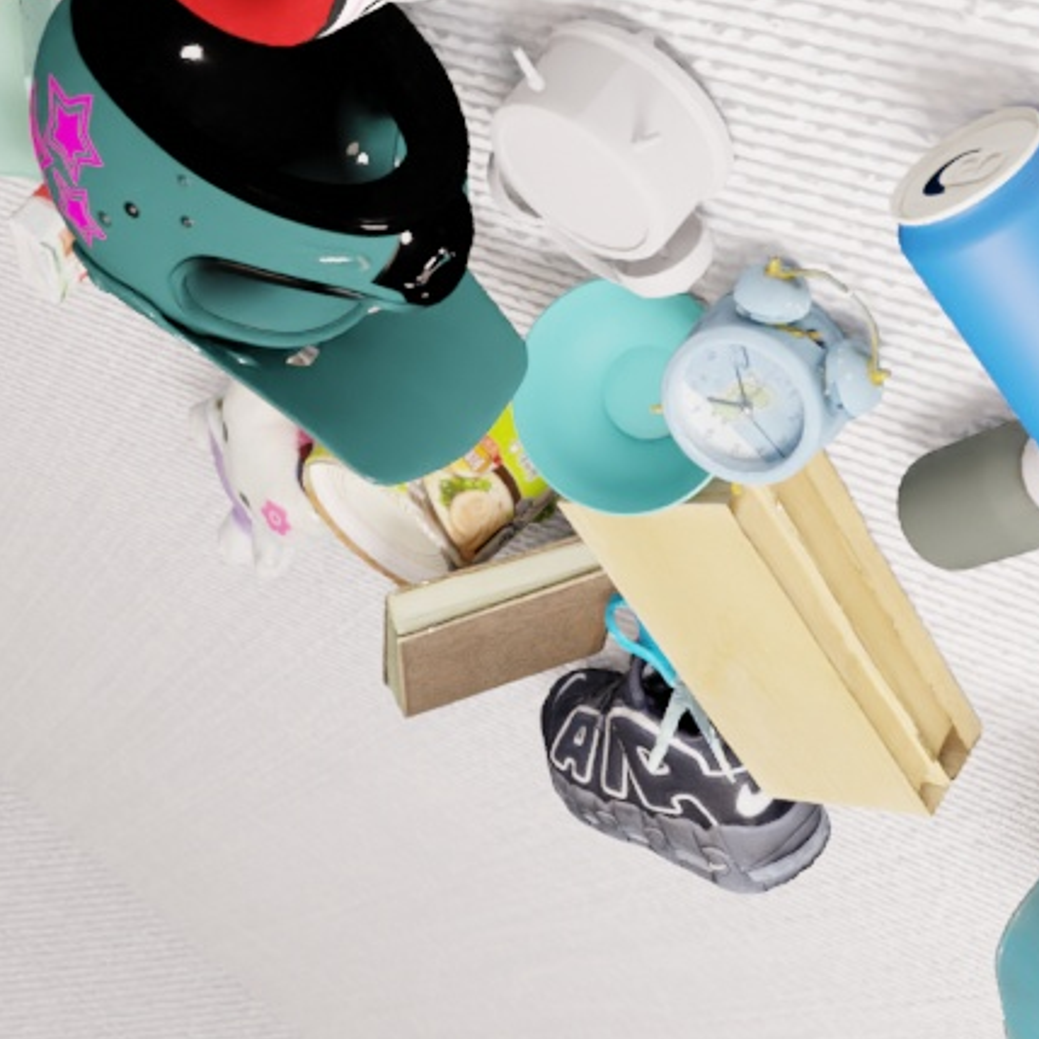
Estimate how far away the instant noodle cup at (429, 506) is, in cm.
133.2
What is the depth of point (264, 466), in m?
1.417
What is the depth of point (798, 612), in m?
1.168
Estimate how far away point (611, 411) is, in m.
1.118
